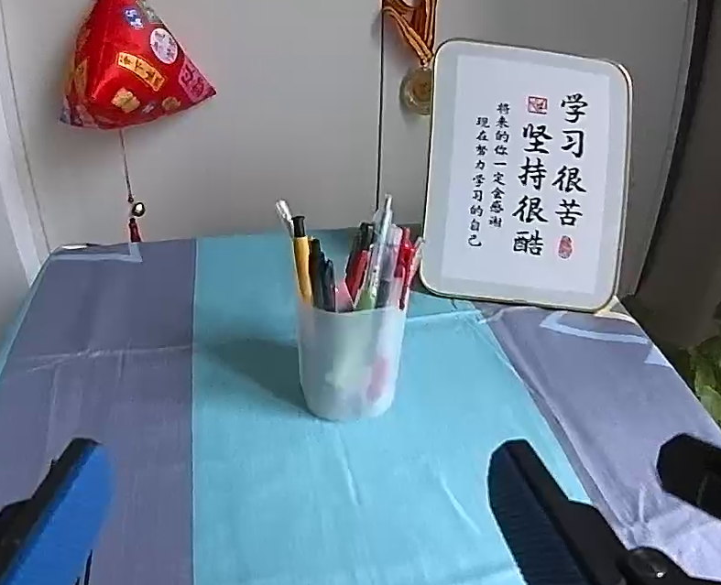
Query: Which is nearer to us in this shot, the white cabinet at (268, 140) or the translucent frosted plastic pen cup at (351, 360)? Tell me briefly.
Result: The translucent frosted plastic pen cup is closer.
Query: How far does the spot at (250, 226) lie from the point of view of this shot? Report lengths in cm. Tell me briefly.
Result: The camera is 83.0 cm from the spot at (250, 226).
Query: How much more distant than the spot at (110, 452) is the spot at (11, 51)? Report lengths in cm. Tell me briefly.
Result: Depth difference is 26.8 cm.
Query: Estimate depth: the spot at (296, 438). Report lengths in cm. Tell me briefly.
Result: Around 37.2 cm.
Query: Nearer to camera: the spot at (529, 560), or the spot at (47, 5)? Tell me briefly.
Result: I'd say the spot at (529, 560).
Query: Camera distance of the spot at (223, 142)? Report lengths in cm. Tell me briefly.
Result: It's 75.1 cm away.
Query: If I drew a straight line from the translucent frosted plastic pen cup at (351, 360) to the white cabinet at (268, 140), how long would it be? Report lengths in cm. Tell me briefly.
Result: Roughly 49.4 cm in a straight line.
